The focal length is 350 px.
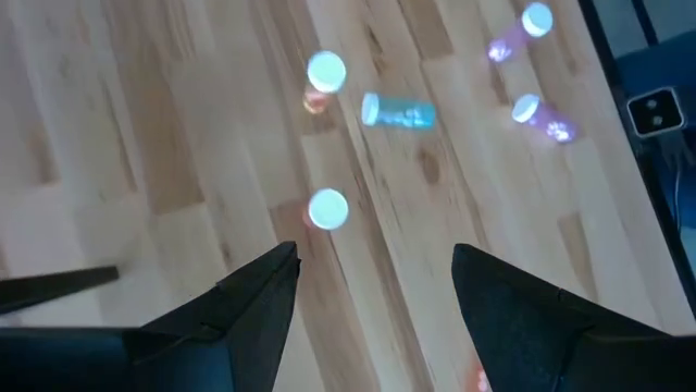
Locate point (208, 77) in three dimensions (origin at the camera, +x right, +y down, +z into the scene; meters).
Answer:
(-0.117, -0.099, 0.289)

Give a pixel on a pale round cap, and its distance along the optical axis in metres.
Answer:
[330,209], 0.239 metres

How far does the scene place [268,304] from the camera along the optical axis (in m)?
0.074

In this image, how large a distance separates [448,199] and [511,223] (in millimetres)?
71

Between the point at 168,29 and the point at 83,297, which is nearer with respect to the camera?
the point at 83,297

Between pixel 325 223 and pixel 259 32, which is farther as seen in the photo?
pixel 259 32

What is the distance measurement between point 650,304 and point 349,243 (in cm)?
33.7

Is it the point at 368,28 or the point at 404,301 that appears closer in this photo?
the point at 404,301

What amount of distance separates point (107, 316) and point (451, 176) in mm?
301

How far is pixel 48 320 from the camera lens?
0.790 ft

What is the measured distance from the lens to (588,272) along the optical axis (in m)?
0.356

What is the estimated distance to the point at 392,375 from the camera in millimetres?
294

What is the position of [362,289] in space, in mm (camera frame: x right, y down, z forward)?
(11, 76, 297)

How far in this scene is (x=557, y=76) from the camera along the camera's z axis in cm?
37.9

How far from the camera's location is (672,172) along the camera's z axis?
1.314 feet

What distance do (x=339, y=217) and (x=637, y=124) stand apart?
1.195 ft

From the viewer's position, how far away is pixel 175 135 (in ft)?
0.908

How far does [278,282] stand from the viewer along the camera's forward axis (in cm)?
8.2
